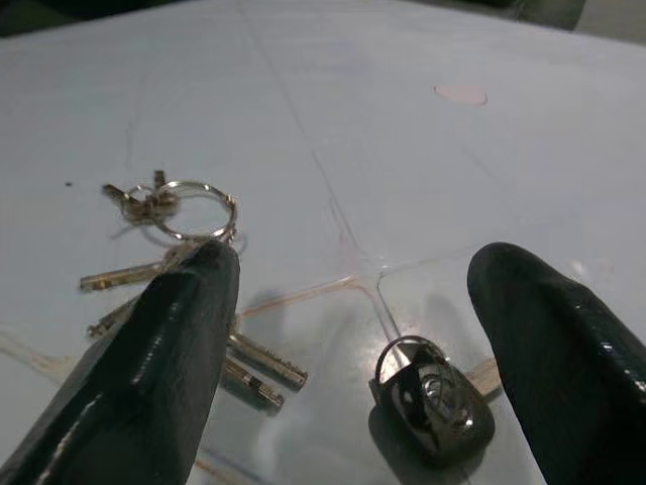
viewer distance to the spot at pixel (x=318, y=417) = 5.4 inches.
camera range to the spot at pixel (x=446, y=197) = 9.8 inches.
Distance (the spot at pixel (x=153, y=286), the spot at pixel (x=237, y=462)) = 3.2 inches.
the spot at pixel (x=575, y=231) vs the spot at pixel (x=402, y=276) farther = The spot at pixel (x=575, y=231).
